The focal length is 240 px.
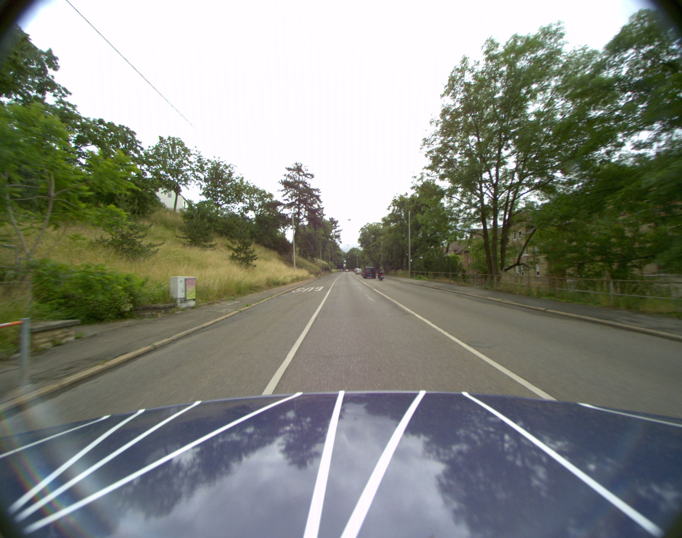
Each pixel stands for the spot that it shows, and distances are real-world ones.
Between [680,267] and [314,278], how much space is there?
37.1 metres

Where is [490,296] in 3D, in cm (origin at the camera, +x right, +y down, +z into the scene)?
(729, 123, 1176)

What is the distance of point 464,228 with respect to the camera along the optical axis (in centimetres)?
2371

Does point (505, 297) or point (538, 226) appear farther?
point (505, 297)

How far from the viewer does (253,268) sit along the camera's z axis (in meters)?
23.4

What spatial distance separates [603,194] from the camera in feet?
36.3

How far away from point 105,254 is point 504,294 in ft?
67.1

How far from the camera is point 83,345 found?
5.70 metres

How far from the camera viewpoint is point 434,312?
837 cm

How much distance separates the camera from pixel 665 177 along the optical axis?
6354 mm

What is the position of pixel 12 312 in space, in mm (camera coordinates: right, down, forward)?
(-6959, 862, 5049)

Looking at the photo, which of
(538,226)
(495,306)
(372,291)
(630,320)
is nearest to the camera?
(630,320)

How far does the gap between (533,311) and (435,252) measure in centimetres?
2555

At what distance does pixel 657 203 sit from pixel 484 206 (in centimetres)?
870

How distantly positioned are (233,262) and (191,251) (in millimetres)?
3937

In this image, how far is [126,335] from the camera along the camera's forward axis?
6447 mm

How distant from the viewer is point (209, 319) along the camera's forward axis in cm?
854

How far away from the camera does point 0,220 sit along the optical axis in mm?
6124

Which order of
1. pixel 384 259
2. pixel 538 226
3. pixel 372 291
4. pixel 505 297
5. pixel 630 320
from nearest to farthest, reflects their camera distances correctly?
pixel 630 320
pixel 538 226
pixel 505 297
pixel 372 291
pixel 384 259

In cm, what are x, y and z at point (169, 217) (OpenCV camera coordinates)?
(-2499, -788, 3457)

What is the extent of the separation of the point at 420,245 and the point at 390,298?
24.0 m

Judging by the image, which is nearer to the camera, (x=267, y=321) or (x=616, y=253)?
(x=267, y=321)
